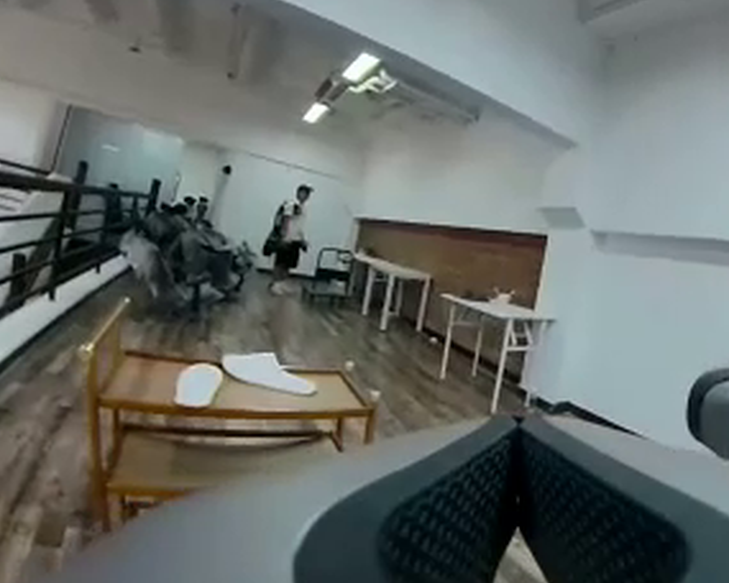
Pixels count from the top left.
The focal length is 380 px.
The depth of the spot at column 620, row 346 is 232 cm.
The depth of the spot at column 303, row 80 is 596 cm.
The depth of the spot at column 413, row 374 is 339 cm.
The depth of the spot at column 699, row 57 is 160 cm.
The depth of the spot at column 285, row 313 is 491 cm.
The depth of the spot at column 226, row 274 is 472 cm.
